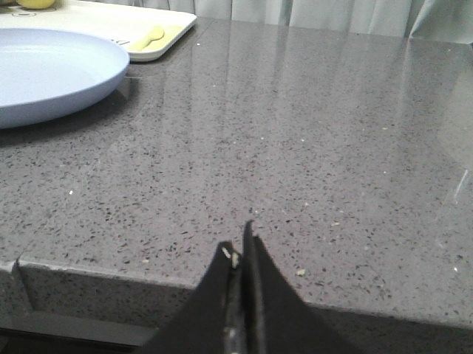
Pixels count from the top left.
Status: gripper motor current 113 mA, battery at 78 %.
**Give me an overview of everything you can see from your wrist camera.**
I'm looking across a speckled grey countertop that is mostly empty. A pale blue, rounded dish is partly in view on the left, and behind it is a cream-coloured flat board or tray with a yellow item on it. My dark gripper shows at the bottom edge of the view.

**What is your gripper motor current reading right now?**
My gripper motor current is 113 mA.

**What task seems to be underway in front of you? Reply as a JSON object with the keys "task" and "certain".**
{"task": "unclear, possibly handling kitchen items on a countertop", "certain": false}

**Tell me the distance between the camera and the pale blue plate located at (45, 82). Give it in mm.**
362

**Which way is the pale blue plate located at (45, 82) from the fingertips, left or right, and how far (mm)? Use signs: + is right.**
-191

